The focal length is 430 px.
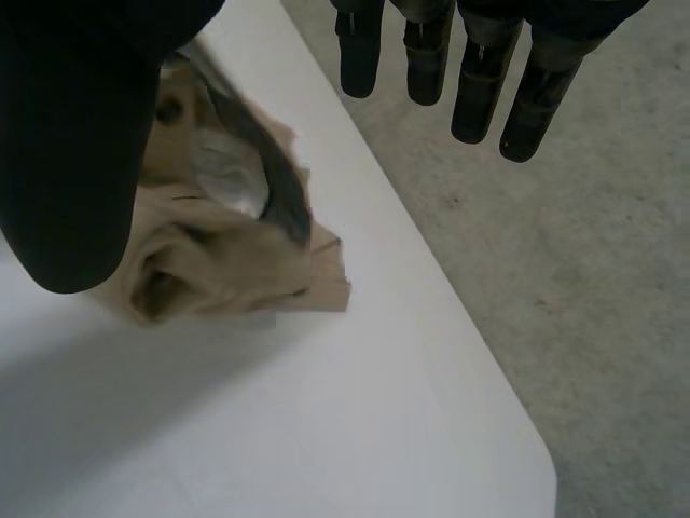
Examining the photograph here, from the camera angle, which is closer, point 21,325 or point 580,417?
point 21,325

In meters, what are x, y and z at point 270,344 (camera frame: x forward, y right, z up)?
(0.329, -0.055, -0.069)

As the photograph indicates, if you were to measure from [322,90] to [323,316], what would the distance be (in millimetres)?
446

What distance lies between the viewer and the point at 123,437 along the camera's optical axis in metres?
0.225

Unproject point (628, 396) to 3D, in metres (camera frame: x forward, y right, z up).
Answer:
(0.599, 0.408, -0.201)

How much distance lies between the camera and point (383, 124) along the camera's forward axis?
2.337ft

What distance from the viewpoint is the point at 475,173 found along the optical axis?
652 mm

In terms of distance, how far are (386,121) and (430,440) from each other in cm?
49.8

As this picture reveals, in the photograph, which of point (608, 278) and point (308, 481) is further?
point (608, 278)

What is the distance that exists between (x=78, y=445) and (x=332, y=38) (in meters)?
0.713

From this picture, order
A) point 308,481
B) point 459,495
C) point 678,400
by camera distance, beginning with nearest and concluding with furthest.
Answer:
point 308,481 → point 459,495 → point 678,400

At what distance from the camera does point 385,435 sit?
0.379 m

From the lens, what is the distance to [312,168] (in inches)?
20.76

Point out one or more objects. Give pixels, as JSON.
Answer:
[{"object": "shorts", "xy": [216, 254]}]

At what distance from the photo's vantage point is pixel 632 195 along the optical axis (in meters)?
0.557

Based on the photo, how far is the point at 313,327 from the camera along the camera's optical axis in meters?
0.376

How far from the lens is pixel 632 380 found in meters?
0.592

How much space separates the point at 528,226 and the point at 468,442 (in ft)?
1.060
